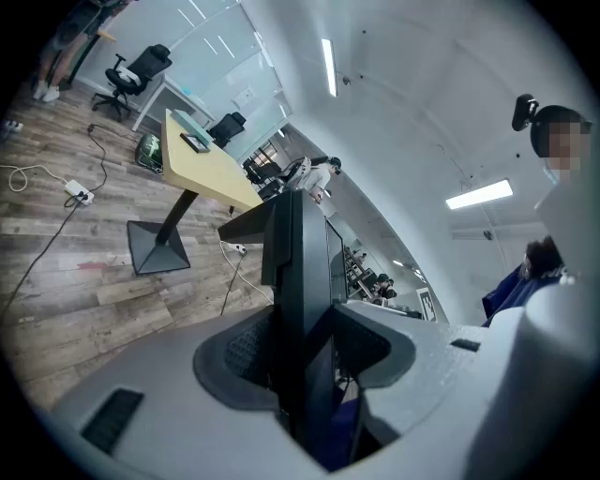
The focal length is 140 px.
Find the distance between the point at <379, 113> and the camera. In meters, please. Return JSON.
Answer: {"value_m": 2.53}
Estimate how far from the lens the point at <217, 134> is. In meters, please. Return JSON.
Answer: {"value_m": 2.17}
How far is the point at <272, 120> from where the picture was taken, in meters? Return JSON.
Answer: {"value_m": 3.19}
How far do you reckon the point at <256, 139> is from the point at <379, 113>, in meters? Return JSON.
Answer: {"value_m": 3.29}
